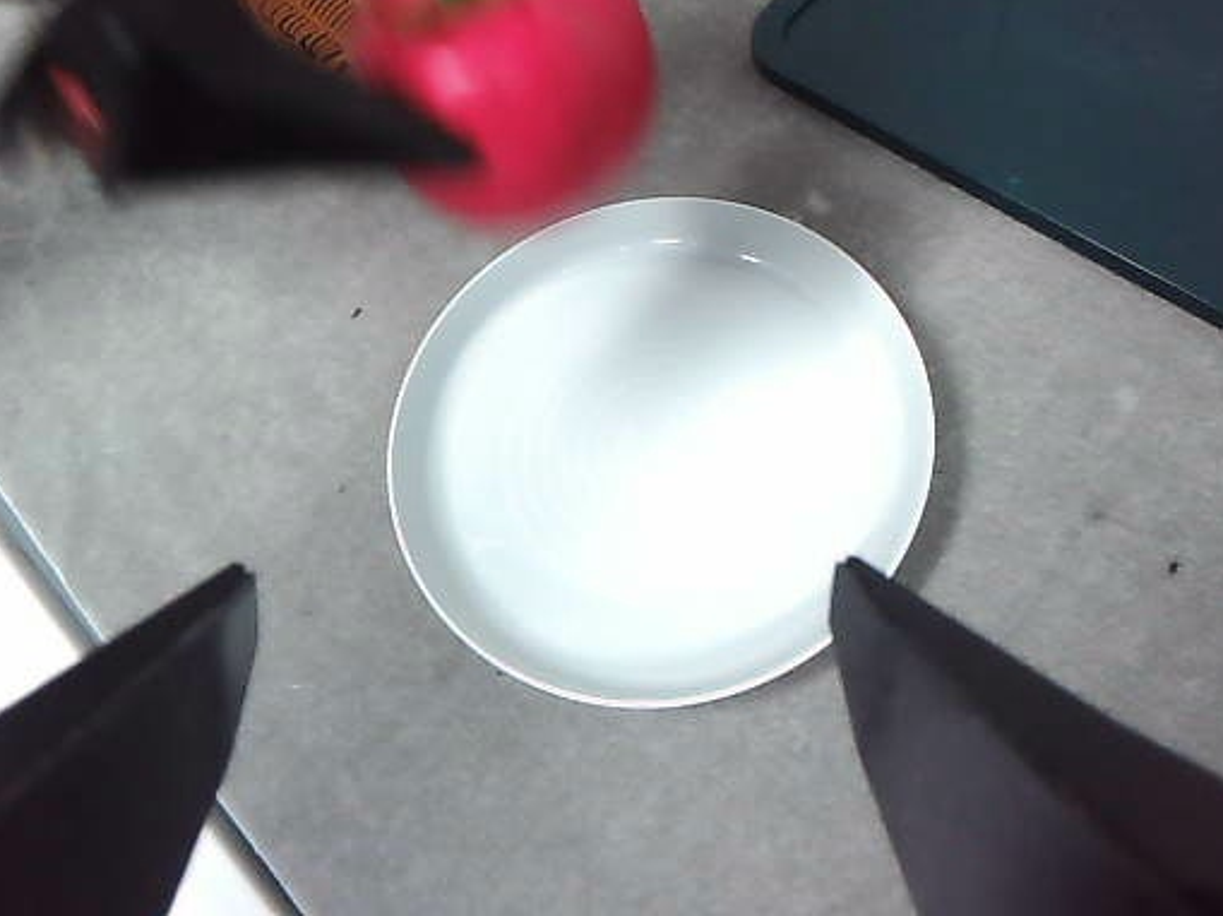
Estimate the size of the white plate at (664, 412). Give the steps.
Actual span: about 18.3 cm
Edges: (390, 451), (931, 451)
Span in the image = 931 - 390 = 541 px
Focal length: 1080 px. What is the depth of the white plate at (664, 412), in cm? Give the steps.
Distance from the camera = focal length * actual span / span in the image = 1080 * 18.3 / 541 = 36.5 cm
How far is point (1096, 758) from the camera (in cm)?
8.0
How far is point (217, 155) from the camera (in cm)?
22.5
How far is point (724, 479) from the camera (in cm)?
36.4
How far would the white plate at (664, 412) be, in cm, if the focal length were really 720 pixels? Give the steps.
Distance from the camera = focal length * actual span / span in the image = 720 * 18.3 / 541 = 24.4 cm
